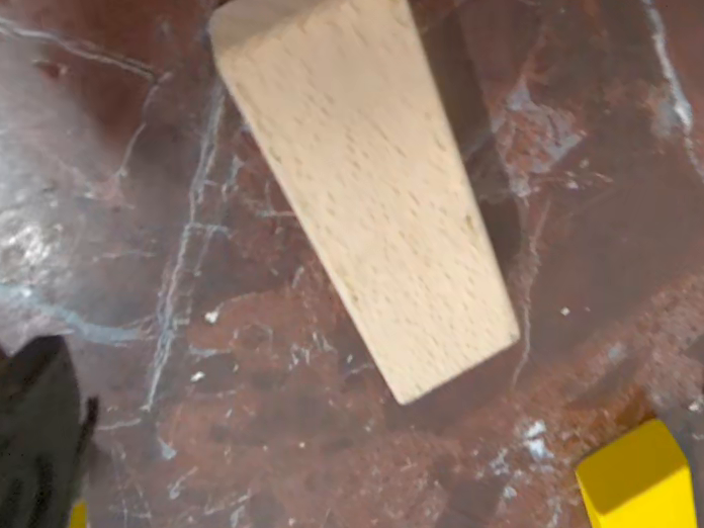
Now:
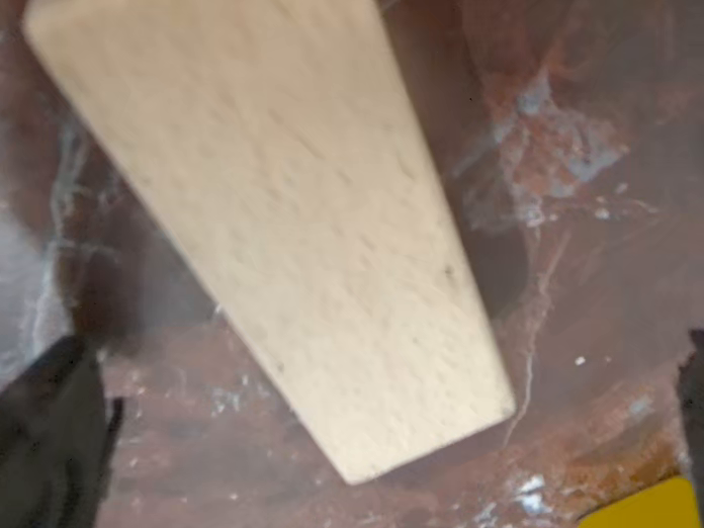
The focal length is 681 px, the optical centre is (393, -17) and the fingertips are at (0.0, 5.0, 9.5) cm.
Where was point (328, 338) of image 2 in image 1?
[388, 274]
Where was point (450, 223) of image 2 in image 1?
[468, 185]
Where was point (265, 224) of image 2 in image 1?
[350, 187]
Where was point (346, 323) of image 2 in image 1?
[400, 262]
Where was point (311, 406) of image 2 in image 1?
[375, 332]
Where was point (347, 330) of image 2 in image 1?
[400, 268]
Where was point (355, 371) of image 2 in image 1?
[406, 302]
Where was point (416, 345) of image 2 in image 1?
[448, 279]
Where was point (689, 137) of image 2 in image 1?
[629, 121]
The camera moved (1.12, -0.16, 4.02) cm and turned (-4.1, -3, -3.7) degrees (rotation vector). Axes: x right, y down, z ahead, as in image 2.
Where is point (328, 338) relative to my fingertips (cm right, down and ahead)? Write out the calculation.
Same point in image 1: (388, 274)
Lens distortion: small
Without the rotation = (388, 274) rotated by (4.1, 3, 3.7) degrees = (407, 218)
Disparity in y = 218 - 338 = -120 px
Pixels from centre = 218 - (-17) = 235 px
Depth = (focal length * move down - pixels from centre * move ahead) / disparity = (681 * (-0.16) - 235 * 4.02) / (-120) = (-108.96 - 944.7) / (-120) = -1053.66 / (-120) = 8.8 cm
Right of the camera ~ -0.8 cm
Down from the camera ~ 4.3 cm
Offset = (right, down, depth) - fingertips = (-0.8, 4.3, 8.8) - (0.0, 5.0, 9.5) = (-0.8, -0.7, -0.7) cm
Between the fingers? maybe
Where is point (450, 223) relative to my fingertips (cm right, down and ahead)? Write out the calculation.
Same point in image 1: (468, 185)
Lens distortion: small
Without the rotation = (468, 185) rotated by (4.1, 3, 3.7) degrees = (491, 140)
Disparity in y = 140 - 223 = -83 px
Pixels from centre = 140 - (-17) = 157 px
Depth = (focal length * move down - pixels from centre * move ahead) / disparity = (681 * (-0.16) - 157 * 4.02) / (-83) = (-108.96 - 631.14) / (-83) = -740.1 / (-83) = 8.9 cm
Right of the camera ~ 0.8 cm
Down from the camera ~ 2.9 cm
Offset = (right, down, depth) - fingertips = (0.8, 2.9, 8.9) - (0.0, 5.0, 9.5) = (0.8, -2.1, -0.6) cm
Between the fingers? no
